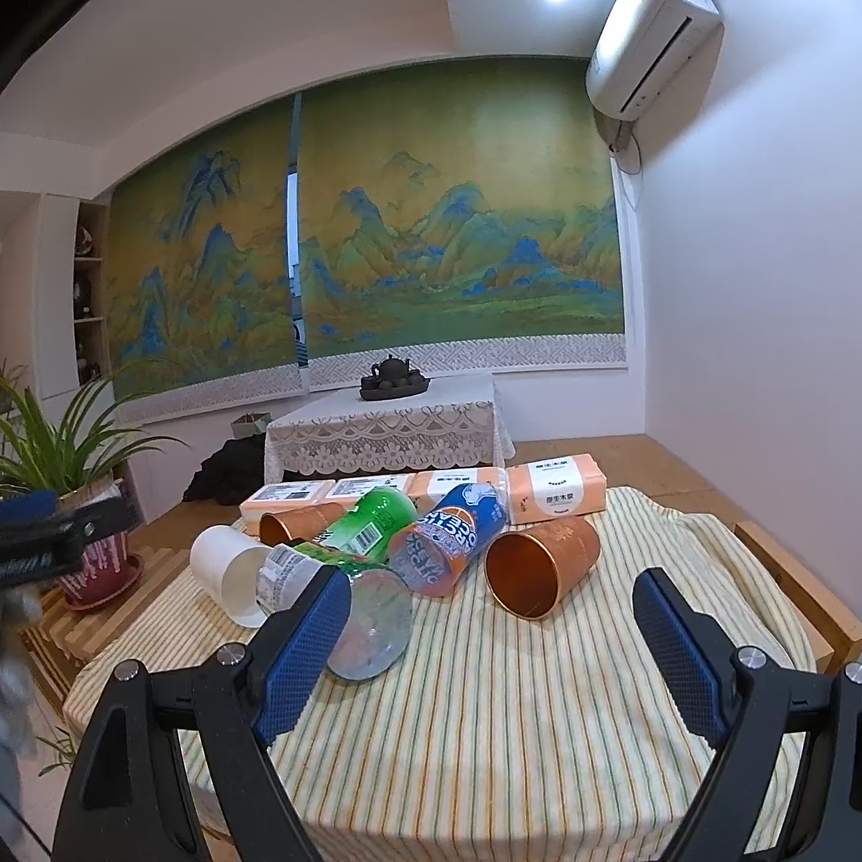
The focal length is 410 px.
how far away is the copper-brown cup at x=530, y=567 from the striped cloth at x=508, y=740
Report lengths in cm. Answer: approximately 16 centimeters
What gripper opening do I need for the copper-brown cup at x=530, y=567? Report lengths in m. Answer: approximately 0.06 meters
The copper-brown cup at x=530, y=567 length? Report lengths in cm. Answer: approximately 10 centimeters
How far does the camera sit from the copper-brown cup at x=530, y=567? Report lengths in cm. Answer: approximately 33 centimeters
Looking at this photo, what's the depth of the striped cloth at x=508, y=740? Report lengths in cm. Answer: approximately 20 centimeters
